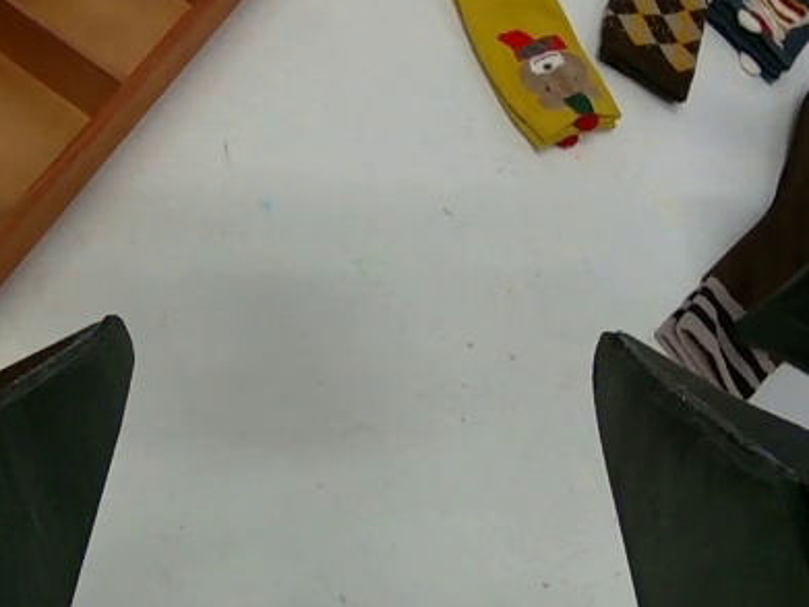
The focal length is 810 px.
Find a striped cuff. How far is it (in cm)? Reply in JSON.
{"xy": [696, 336], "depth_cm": 48.5}
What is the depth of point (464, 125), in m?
0.48
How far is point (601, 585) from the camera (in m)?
0.42
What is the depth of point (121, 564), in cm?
33.4
